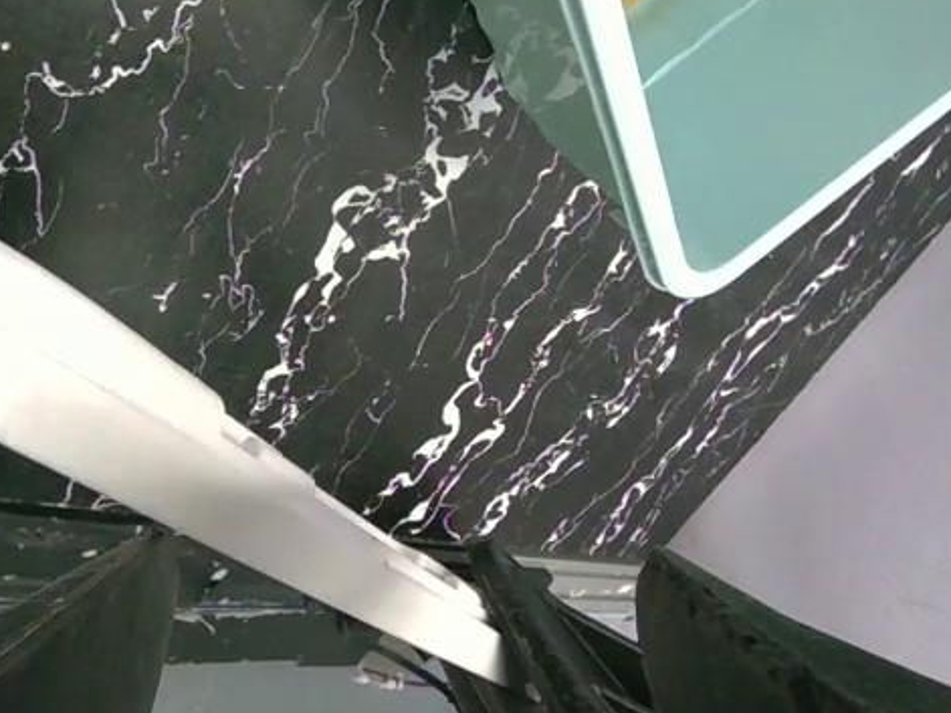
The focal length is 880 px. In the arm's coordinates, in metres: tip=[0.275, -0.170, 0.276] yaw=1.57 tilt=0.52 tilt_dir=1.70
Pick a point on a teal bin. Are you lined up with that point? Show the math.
Teal bin: at (727, 95)
Spot straight below the gripper: (44, 22)
Offset right in the picture ≈ 0.260 m
Offset up in the picture ≈ -0.052 m
Picture right, in the arm's axes = (cos(yaw), sin(yaw)) = (cos(1.57), sin(1.57)) = (0.001, 1.000)
Picture up, in the arm's axes = (-sin(yaw), cos(yaw)) = (-1.000, 0.001)
Move = offset right * picture right + offset up * picture up = 0.260 * (0.001, 1.000) + (-0.052) * (-1.000, 0.001) = (0.052, 0.260) m
Target = tip + move = (0.275, -0.170) + (0.052, 0.260) = (0.327, 0.090) m
Distance to move = sqrt(0.052^2 + 0.260^2) = 0.265 m
Lined up (within 0.02 m)? 0.265 >= 0.02, so no
